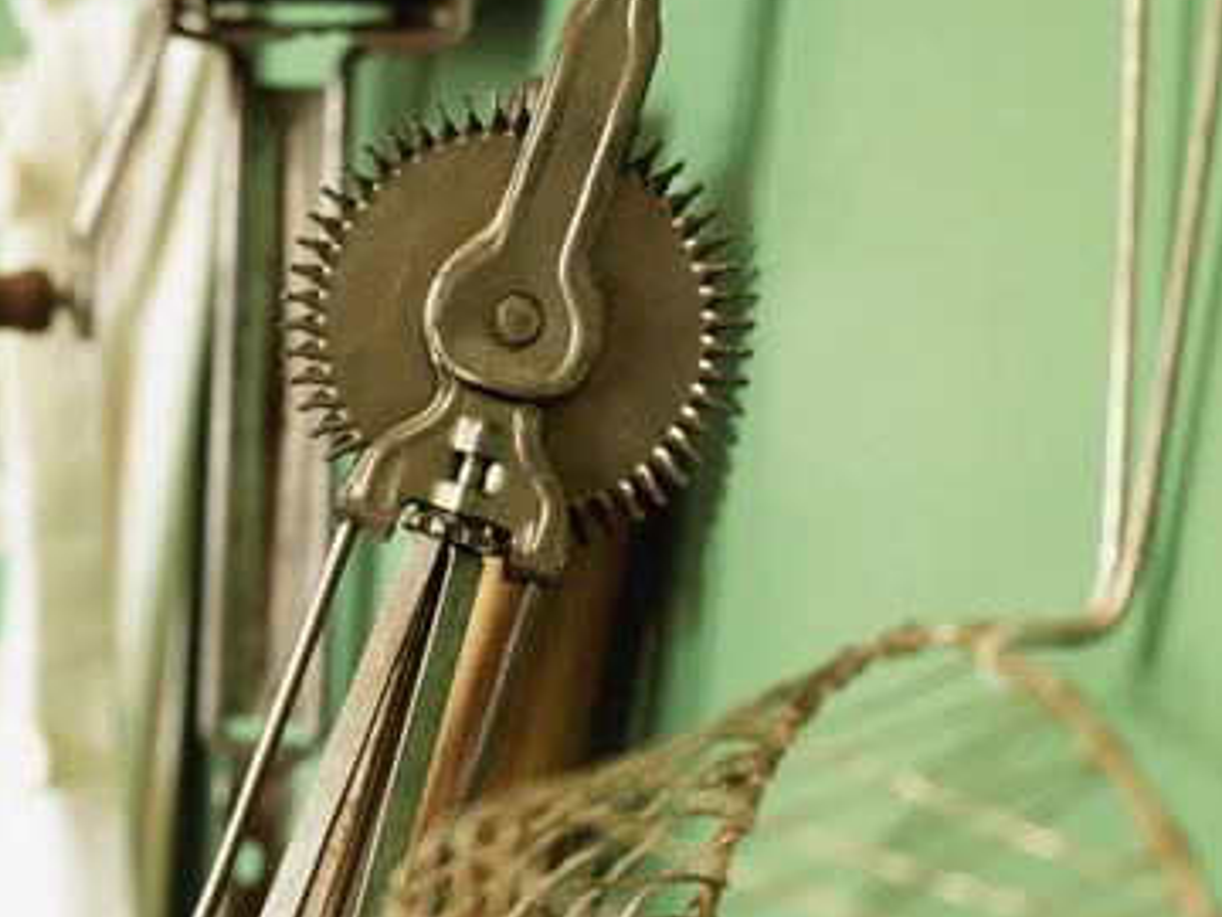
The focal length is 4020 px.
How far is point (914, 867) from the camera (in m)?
0.592
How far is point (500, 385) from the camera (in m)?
0.619
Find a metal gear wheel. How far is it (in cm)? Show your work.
Pixel: (629, 270)
Opposite edges: (300, 246), (741, 378)
Span in pixels = √((741 − 300)² + (378 − 246)²) = 460 px
True span ≈ 7.3 cm
Distance from the camera = focal length × true span ÷ span in pixels = 4020 × 7.3 ÷ 460 = 63.8 cm
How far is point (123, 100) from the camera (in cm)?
75.4
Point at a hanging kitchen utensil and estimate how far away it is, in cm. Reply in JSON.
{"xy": [473, 473], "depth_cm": 61.9}
